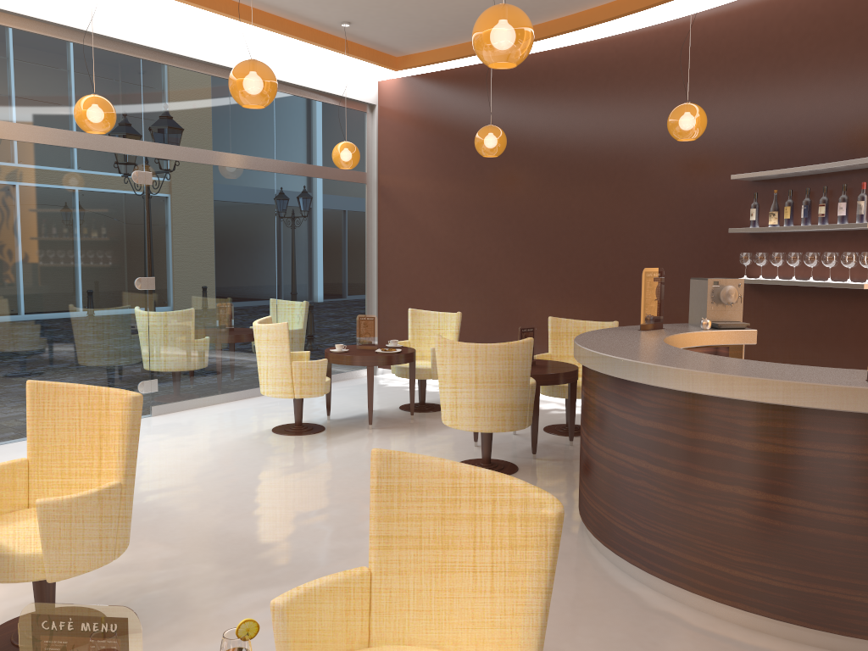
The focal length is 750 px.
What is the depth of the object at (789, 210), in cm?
598.1
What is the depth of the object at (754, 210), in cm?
626.9
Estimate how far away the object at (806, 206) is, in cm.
582.7
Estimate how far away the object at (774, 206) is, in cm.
611.2
